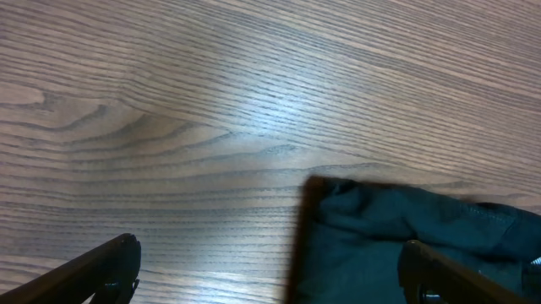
Weighing the spot at pixel (13, 145) against the spot at pixel (374, 169) for camera distance, the nearer is the spot at pixel (13, 145).
When the spot at pixel (112, 261) and the spot at pixel (191, 257) are compared by camera distance, the farther is the spot at pixel (191, 257).
The range from the camera to the spot at pixel (70, 271) is 65 millimetres.
